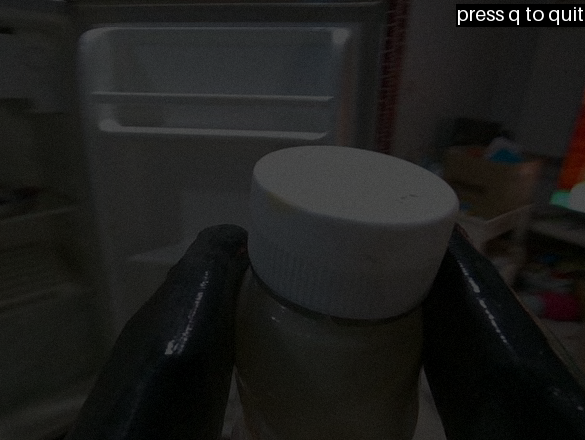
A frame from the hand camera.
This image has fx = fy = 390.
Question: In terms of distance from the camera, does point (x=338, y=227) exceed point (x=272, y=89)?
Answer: no

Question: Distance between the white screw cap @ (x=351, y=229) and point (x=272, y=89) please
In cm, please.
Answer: 47.7 cm

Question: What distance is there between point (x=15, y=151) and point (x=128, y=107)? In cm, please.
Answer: 54.3 cm

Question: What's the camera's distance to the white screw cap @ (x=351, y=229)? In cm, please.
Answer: 5.7 cm

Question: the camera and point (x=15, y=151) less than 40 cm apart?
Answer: no

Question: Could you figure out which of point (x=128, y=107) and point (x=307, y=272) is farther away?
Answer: point (x=128, y=107)

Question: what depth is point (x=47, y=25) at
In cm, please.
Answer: 59.2 cm

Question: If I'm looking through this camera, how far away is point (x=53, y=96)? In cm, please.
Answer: 65.5 cm

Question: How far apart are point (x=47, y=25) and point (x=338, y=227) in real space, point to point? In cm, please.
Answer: 72.2 cm

